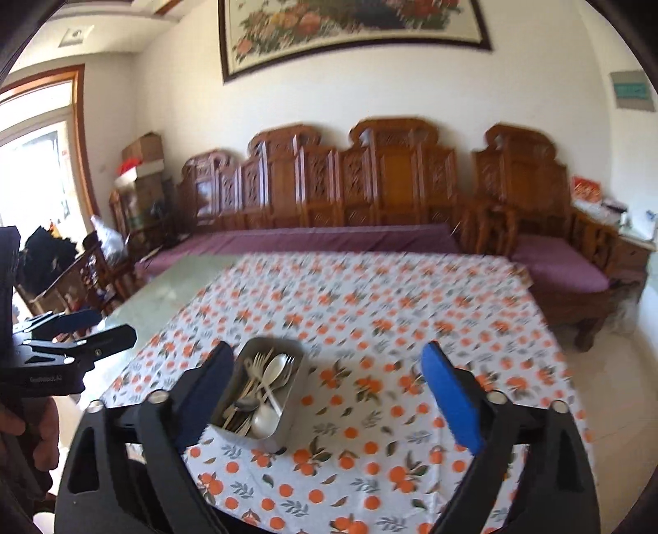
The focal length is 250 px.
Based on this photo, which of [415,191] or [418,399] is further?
[415,191]

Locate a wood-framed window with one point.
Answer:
(37, 164)

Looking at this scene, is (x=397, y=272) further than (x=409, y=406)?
Yes

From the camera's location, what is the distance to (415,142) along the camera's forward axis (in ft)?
4.007

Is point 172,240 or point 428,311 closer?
point 428,311

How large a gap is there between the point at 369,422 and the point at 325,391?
0.314 feet

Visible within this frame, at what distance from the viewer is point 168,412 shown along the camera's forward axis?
0.199 feet

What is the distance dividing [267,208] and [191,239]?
682 mm

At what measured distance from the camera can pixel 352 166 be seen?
137.7 centimetres

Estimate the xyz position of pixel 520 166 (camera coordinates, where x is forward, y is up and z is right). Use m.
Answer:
(1.042, 0.643, 1.115)

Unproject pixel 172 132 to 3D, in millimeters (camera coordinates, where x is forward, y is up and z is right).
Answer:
(1626, 1250, -1338)

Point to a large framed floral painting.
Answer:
[353, 32]

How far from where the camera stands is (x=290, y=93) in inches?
51.13

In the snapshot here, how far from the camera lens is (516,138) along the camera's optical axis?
99.2 cm

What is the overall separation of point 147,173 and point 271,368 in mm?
2036

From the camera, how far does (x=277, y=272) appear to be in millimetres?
814

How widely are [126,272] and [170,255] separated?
1.583ft

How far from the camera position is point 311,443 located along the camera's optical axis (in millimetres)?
316

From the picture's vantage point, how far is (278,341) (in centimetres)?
46.5
